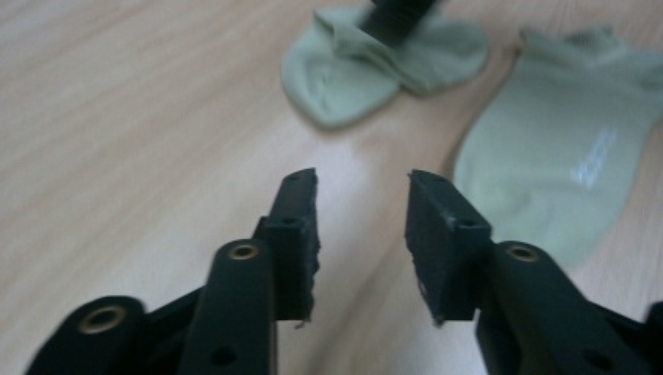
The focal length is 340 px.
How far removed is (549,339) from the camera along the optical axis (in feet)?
0.165

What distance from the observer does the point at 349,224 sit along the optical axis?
15.7 cm

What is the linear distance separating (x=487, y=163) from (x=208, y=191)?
140mm

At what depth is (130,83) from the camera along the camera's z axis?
0.694 feet

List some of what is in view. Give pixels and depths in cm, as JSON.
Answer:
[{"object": "flat sock", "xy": [563, 164], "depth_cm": 17.0}]

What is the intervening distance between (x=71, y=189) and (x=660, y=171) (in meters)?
0.298

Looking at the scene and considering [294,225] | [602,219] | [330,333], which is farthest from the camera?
[602,219]

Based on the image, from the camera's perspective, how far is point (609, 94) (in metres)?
0.196

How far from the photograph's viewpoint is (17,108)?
202 millimetres

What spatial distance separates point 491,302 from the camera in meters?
0.071

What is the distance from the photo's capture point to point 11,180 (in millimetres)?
173

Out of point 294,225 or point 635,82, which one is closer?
point 294,225

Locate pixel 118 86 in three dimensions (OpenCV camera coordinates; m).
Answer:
(-0.133, -0.063, 0.210)

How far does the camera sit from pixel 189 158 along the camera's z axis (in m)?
0.178

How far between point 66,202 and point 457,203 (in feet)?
0.593

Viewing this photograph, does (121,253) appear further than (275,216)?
Yes

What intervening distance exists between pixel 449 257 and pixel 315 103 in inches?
5.63

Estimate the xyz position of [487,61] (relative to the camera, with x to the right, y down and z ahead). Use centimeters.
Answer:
(10.0, -8.1, 21.7)
